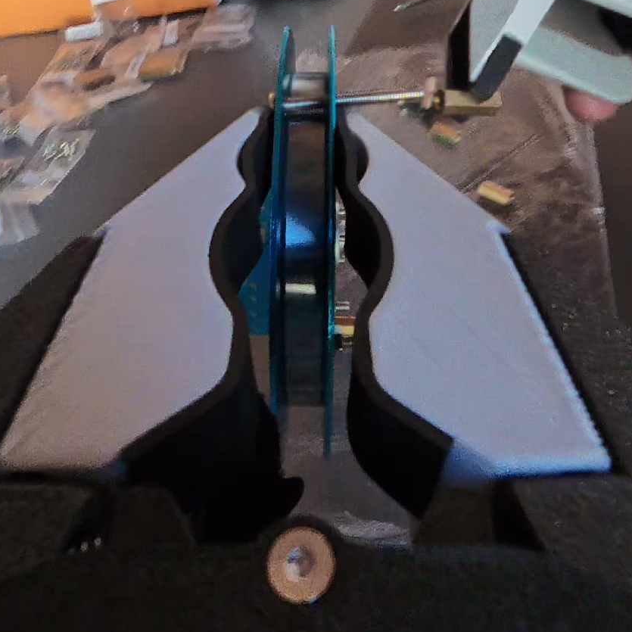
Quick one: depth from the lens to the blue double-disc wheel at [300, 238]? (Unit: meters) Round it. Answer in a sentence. Relative to the camera, the blue double-disc wheel at [300, 238] sits at a depth of 0.12 m.
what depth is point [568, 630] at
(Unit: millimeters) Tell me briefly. The camera is separated from point [568, 630] by 55 mm.
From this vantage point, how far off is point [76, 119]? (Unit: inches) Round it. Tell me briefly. Point [76, 119] has a depth from the camera of 15 in.
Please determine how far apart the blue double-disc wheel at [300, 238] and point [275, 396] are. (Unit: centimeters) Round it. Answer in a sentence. The real-world distance between the blue double-disc wheel at [300, 238] and point [275, 396] is approximately 4 cm.
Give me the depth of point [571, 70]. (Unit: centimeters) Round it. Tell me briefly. In camera coordinates, point [571, 70] has a depth of 17 cm.
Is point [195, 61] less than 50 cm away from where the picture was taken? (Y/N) Y
